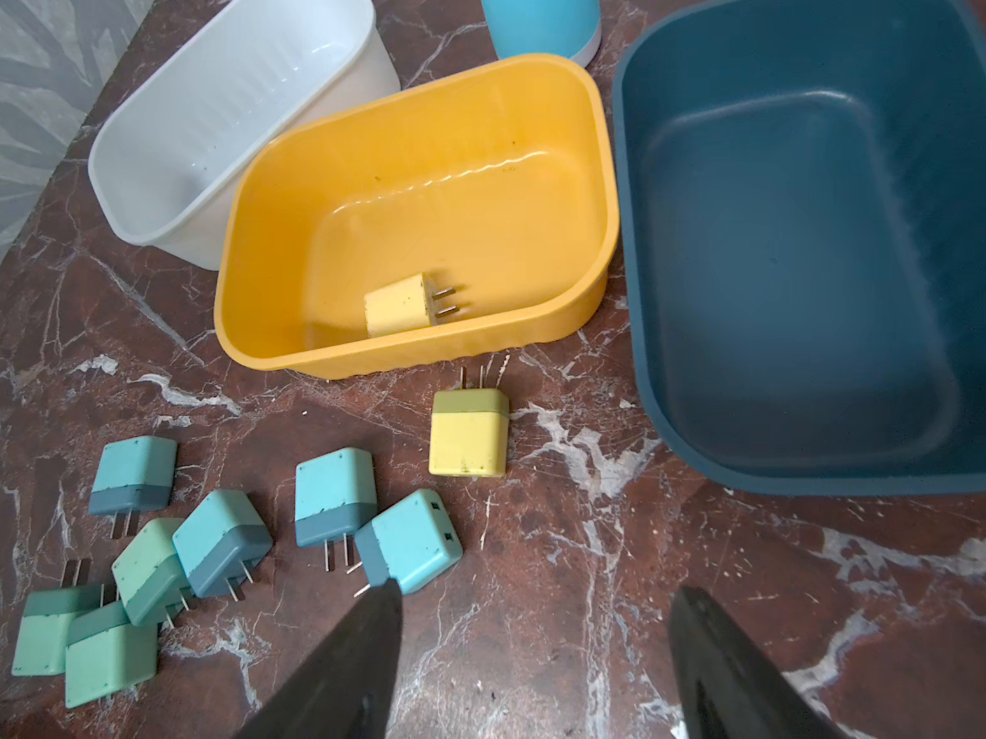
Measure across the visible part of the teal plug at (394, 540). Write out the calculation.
Physical size ≈ 4.3 cm
Edges: (378, 514), (422, 586)
Size in the image = √((422 - 378)² + (586 - 514)²) = 84 px
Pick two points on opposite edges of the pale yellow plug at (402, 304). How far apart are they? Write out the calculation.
Physical size ≈ 5.3 cm
Edges: (365, 312), (448, 295)
Size in the image = √((448 - 365)² + (312 - 295)²) = 85 px
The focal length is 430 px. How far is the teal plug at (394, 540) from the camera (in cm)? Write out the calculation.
Depth = focal length × physical size / size in the image = 430 × 4.3 / 84 = 22.0 cm
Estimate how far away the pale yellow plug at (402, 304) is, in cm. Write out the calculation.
Depth = focal length × physical size / size in the image = 430 × 5.3 / 85 = 26.8 cm
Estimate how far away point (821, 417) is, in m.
0.218
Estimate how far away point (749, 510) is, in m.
0.219
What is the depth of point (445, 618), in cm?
24.0
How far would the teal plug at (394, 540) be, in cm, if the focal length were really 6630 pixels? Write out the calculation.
Depth = focal length × physical size / size in the image = 6630 × 4.3 / 84 = 339.4 cm
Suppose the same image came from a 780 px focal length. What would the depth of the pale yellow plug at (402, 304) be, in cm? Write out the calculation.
Depth = focal length × physical size / size in the image = 780 × 5.3 / 85 = 48.6 cm
